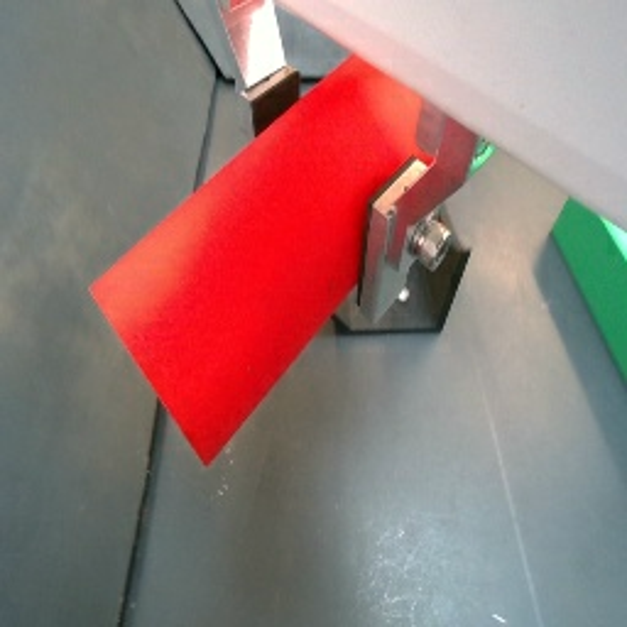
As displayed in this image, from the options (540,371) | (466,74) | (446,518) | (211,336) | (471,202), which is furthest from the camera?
(471,202)

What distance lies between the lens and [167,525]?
9.90 inches

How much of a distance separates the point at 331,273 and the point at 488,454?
20.6cm

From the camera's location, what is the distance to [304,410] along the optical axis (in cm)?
28.8

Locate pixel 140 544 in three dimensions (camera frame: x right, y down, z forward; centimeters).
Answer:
(-10.8, 11.3, 24.6)

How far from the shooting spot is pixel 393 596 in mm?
232

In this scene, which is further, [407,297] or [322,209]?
[407,297]

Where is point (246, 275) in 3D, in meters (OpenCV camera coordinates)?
(-0.018, -0.008, 0.114)

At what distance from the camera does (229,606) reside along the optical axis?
0.757ft

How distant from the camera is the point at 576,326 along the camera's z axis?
1.051 ft

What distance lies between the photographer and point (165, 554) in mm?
244

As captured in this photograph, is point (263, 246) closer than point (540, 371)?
Yes

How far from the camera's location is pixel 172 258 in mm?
112

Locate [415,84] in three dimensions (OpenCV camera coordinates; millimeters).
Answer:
(20, -32, 71)

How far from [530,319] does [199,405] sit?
1.014 ft

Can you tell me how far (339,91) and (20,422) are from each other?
0.718 feet

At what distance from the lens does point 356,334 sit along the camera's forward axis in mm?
316

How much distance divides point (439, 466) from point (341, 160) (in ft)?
0.660

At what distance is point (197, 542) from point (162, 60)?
1.234 ft

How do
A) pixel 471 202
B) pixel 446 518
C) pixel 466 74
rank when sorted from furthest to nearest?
pixel 471 202, pixel 446 518, pixel 466 74

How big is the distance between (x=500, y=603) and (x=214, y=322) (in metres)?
0.229

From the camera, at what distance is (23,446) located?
0.697 ft
